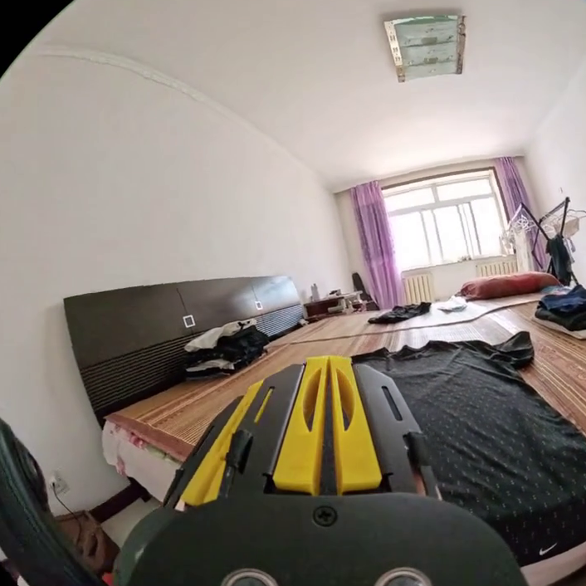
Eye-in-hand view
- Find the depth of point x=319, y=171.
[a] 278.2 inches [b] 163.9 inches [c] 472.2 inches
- b
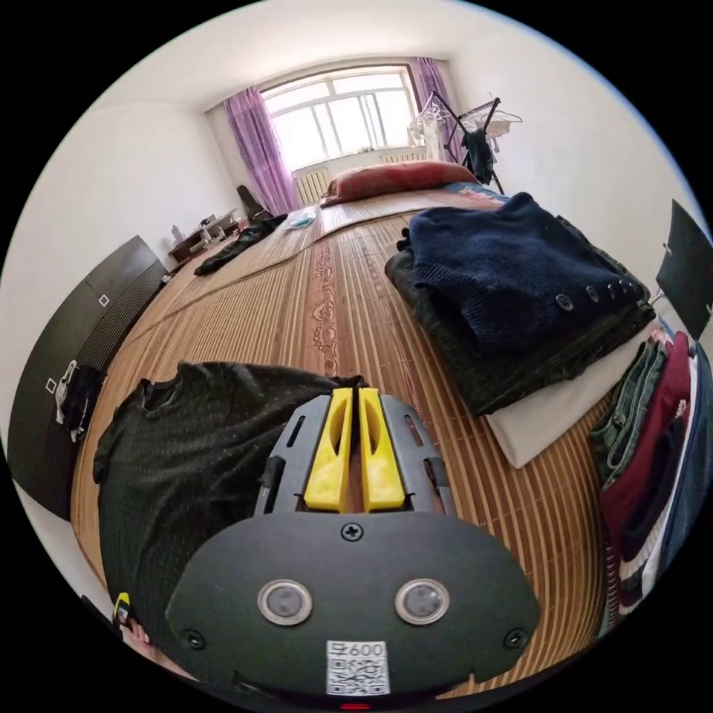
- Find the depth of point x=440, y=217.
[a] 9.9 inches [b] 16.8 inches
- a
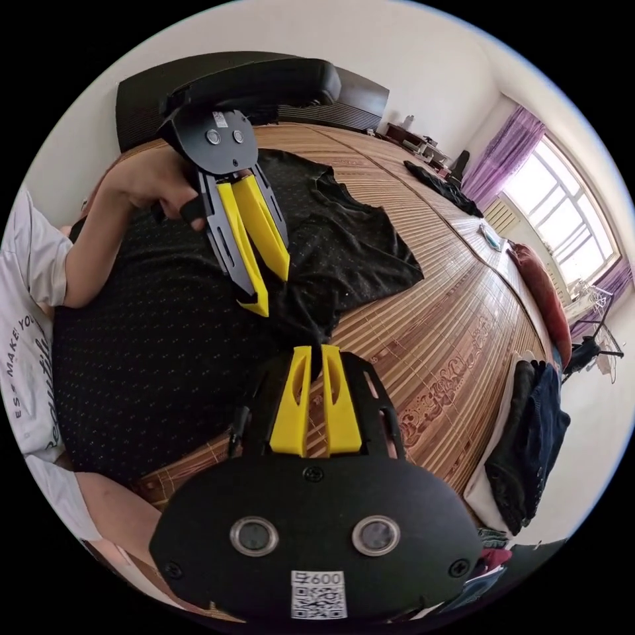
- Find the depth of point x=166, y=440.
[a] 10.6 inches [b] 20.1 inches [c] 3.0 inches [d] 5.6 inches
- d
